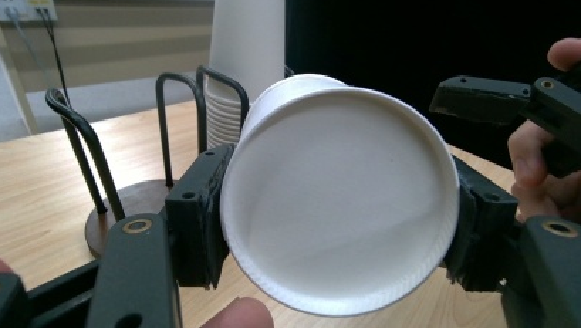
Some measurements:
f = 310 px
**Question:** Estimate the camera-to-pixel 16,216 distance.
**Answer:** 27.4 centimeters

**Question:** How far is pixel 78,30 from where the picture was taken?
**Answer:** 124.4 centimeters

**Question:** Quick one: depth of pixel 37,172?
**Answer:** 32.7 centimeters

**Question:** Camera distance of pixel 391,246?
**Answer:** 8.2 centimeters

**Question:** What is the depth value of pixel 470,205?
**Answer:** 7.6 centimeters

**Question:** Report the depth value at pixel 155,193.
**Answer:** 30.0 centimeters

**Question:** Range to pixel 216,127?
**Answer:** 28.1 centimeters

